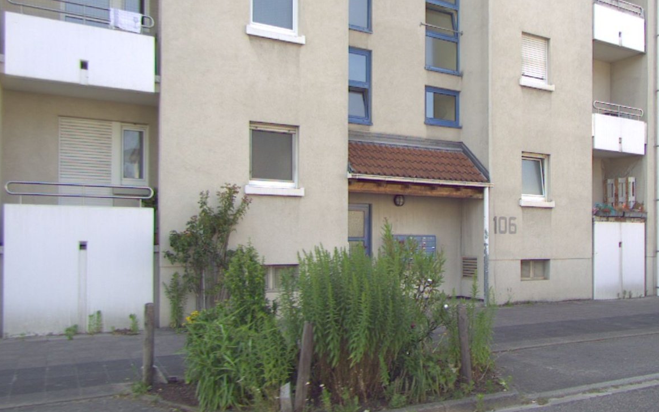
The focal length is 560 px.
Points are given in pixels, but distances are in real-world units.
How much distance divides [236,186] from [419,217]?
4769mm

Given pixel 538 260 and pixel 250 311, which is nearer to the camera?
pixel 250 311

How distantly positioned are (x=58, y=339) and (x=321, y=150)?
5.37 m

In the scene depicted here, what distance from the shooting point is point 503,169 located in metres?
12.8

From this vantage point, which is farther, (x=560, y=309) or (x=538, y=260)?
(x=538, y=260)

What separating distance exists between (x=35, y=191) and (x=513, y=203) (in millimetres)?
9796

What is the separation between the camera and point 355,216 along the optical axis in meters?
12.4

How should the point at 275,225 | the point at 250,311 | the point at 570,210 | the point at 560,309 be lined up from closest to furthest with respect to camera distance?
the point at 250,311, the point at 275,225, the point at 560,309, the point at 570,210

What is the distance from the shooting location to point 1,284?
8503 mm

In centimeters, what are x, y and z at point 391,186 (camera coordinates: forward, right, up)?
(1160, 132, 39)

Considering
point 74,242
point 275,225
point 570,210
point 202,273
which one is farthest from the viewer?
point 570,210

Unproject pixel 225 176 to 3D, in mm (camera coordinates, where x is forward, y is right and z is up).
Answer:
(9997, -1811, 490)

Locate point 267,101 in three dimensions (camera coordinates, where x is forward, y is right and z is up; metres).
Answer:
(10.44, -1.11, 1.83)

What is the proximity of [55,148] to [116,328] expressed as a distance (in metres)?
3.28

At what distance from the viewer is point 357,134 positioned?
12317 millimetres

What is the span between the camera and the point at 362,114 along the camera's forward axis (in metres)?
12.5

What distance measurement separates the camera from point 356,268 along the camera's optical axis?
5143 millimetres

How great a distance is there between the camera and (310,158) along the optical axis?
35.2 feet

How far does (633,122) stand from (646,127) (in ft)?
1.87

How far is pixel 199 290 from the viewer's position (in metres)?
9.60

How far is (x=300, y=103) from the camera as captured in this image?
1071 cm

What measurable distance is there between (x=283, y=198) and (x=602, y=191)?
34.3 feet

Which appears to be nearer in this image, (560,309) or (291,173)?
(291,173)
